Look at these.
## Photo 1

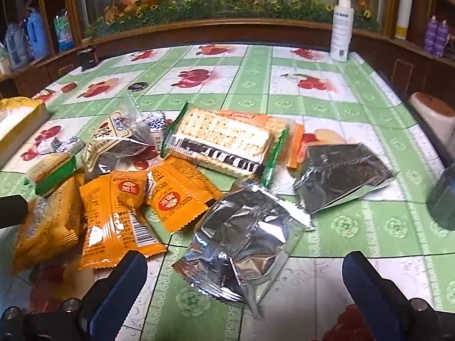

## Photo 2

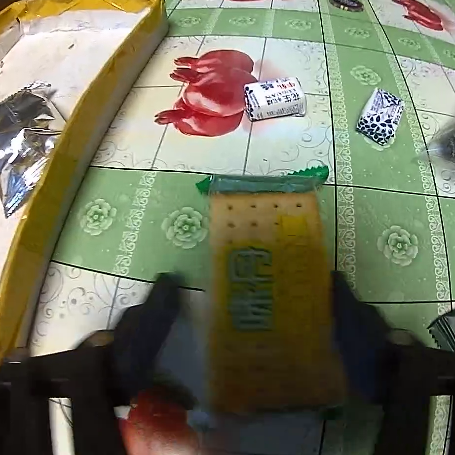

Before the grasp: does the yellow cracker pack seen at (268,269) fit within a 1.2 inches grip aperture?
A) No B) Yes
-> A) No
